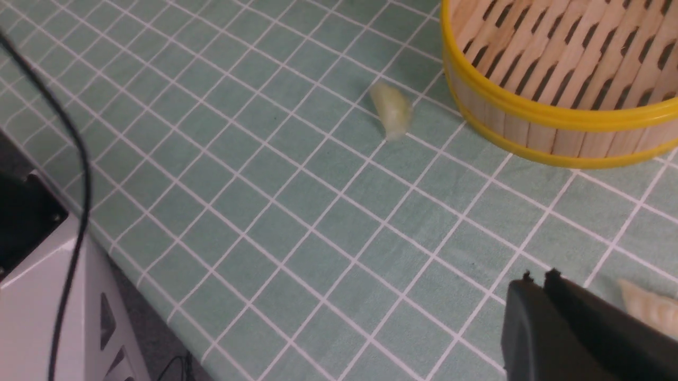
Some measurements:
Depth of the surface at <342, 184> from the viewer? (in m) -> 0.422 meters
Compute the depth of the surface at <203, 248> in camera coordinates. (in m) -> 0.433 meters
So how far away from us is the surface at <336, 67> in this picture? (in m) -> 0.480 meters
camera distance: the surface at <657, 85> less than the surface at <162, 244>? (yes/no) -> yes
